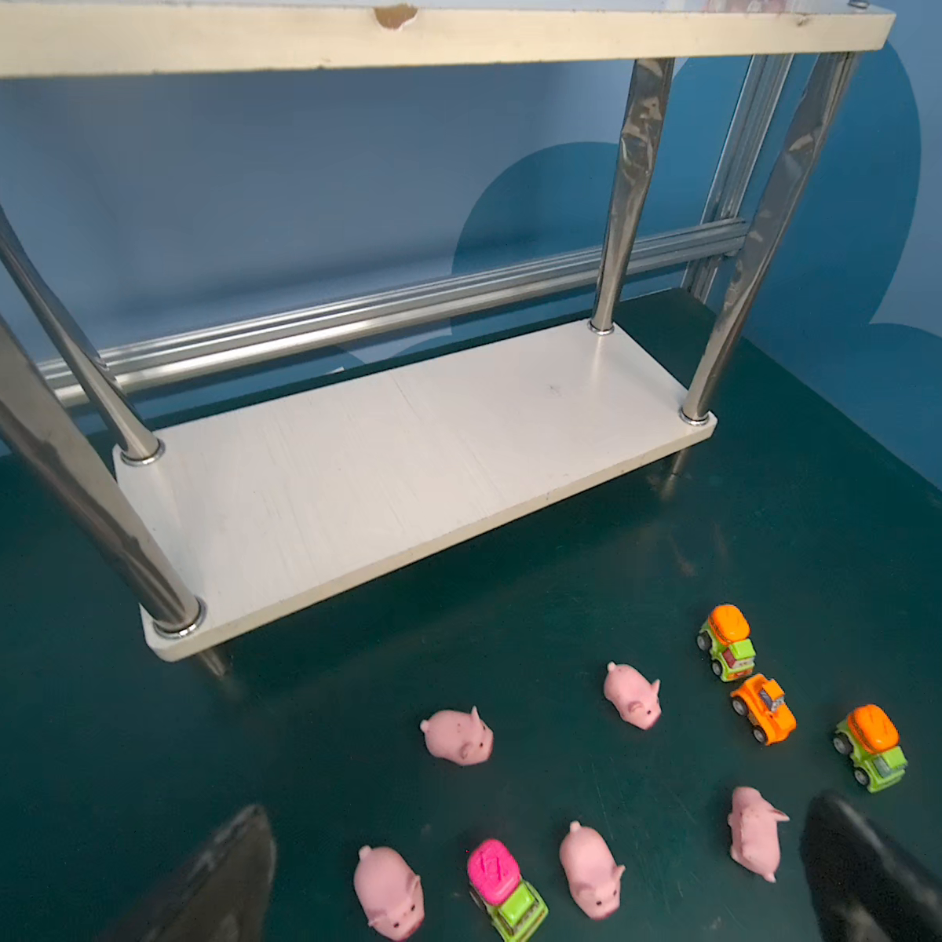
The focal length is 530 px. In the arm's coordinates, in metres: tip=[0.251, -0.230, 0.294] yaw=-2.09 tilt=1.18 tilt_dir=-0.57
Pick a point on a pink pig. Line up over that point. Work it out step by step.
Pink pig: at (458, 737)
Going straight down, the gripper lands: below the picture
Gap right in the picture: about -0.015 m
Gap up in the picture: about 0.108 m
Picture right, in the arm's axes = (cos(yaw), sin(yaw)) = (cos(-2.09), sin(-2.09)) = (-0.496, -0.868)
Picture up, in the arm's axes = (-sin(yaw), cos(yaw)) = (0.868, -0.496)
Move = gap right * picture right + gap up * picture up = -0.015 * (-0.496, -0.868) + 0.108 * (0.868, -0.496) = (0.101, -0.041) m
Target = tip + move = (0.251, -0.230) + (0.101, -0.041) = (0.352, -0.271) m
Distance to move = sqrt(0.101^2 + (-0.041)^2) = 0.109 m
Lined up before the move (within 0.02 m)? 0.109 >= 0.02, so no
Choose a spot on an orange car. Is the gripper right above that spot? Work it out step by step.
Orange car: at (761, 708)
Going straight down, the gripper lands: below the picture
Gap right in the picture: about 0.208 m
Gap up in the picture: about 0.135 m
Picture right, in the arm's axes = (cos(yaw), sin(yaw)) = (cos(-2.09), sin(-2.09)) = (-0.496, -0.868)
Picture up, in the arm's axes = (-sin(yaw), cos(yaw)) = (0.868, -0.496)
Move = gap right * picture right + gap up * picture up = 0.208 * (-0.496, -0.868) + 0.135 * (0.868, -0.496) = (0.014, -0.248) m
Target = tip + move = (0.251, -0.230) + (0.014, -0.248) = (0.265, -0.478) m
Distance to move = sqrt(0.014^2 + (-0.248)^2) = 0.248 m
Lined up (within 0.02 m)? 0.248 >= 0.02, so no
